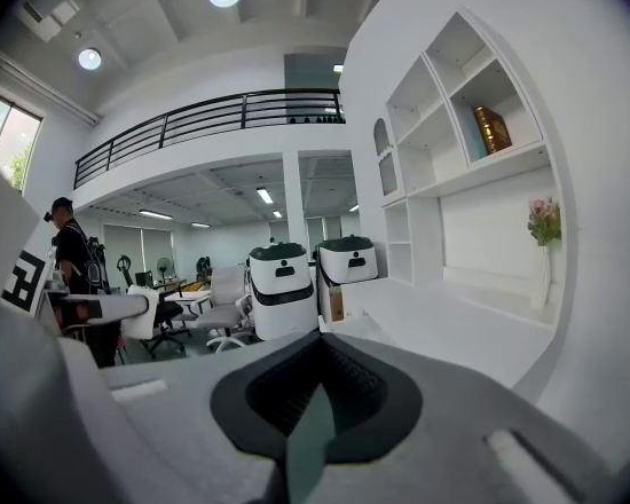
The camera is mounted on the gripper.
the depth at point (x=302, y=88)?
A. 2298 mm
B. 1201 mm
A
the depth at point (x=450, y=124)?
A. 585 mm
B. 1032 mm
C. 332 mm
A
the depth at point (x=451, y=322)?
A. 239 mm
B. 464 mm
B
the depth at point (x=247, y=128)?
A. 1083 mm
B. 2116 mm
B
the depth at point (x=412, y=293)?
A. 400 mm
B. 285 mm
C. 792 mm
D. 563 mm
C
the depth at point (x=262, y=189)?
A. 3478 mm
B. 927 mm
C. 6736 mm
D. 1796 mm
A
